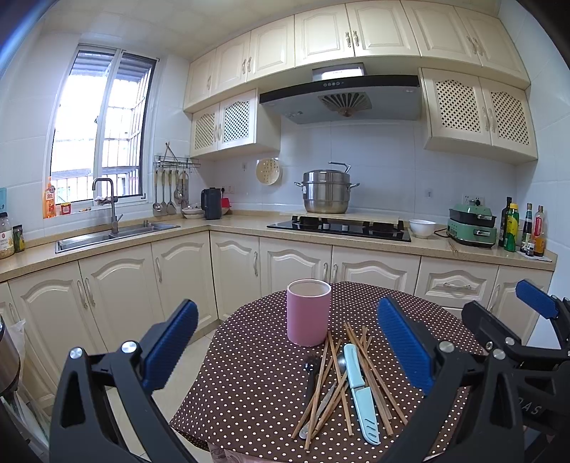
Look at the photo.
Verify: the worktop at (x=249, y=385) has smaller depth from the camera than the pink cup at (x=308, y=312).
Answer: yep
Verify: the point at (x=160, y=130) has smaller depth from the camera than the point at (x=339, y=76).
Answer: nope
Verify: the point at (x=257, y=305) has smaller depth from the camera than the point at (x=223, y=212).
Answer: yep
Verify: the point at (x=231, y=92) has smaller depth from the camera than the point at (x=286, y=73).
Answer: nope
Estimate the camera's range to the point at (x=330, y=131). Tell me briefly.
Answer: Approximately 1431 millimetres.
